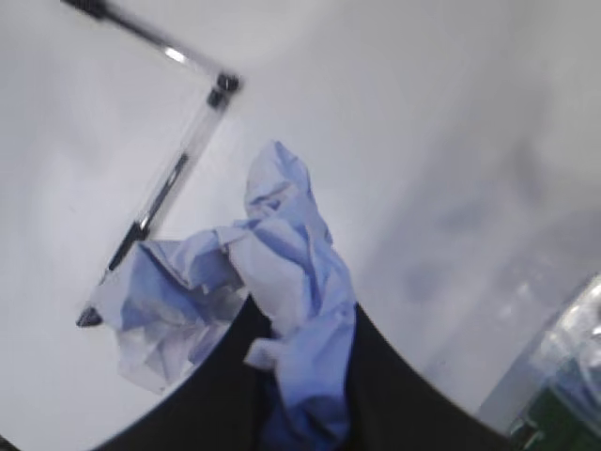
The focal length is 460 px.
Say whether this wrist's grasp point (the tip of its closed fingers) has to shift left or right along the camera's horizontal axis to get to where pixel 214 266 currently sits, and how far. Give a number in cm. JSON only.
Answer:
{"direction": "left", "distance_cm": 1.9}

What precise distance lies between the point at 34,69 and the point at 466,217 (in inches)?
9.93

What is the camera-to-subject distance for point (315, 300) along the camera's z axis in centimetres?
9.1

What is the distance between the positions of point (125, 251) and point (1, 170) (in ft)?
0.311

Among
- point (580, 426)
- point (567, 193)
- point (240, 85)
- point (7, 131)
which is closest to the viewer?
point (580, 426)

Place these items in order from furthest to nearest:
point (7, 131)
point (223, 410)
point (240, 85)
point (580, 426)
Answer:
1. point (7, 131)
2. point (240, 85)
3. point (580, 426)
4. point (223, 410)

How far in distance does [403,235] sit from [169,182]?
0.130m

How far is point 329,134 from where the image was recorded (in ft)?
0.782

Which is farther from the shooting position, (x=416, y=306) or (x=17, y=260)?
(x=17, y=260)

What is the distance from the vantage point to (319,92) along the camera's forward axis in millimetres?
237

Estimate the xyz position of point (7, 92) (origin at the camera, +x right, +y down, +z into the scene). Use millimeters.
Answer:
(-172, -67, 272)

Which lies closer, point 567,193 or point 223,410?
point 223,410

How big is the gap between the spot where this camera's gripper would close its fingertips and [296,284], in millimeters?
30

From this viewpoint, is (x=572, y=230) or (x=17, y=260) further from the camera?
(x=17, y=260)

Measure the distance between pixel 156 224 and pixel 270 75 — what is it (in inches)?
4.10

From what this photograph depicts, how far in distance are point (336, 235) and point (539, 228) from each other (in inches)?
3.86

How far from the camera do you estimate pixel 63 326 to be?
0.908 ft

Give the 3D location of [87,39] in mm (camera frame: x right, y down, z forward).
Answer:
(-119, -93, 258)

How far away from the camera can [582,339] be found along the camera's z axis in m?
0.225

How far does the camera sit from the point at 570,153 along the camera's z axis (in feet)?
0.715

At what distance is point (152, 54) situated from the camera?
0.252 m

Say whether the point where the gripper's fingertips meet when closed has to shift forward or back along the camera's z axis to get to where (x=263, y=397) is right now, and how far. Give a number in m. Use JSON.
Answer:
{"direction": "back", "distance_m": 0.036}

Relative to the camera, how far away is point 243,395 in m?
0.073

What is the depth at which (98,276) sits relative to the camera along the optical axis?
270mm

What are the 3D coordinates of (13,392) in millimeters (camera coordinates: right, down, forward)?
(-178, 114, 286)

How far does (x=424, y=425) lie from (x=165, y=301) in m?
0.072

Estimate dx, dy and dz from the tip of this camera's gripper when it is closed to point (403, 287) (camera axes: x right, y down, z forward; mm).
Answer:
(53, 16, 117)
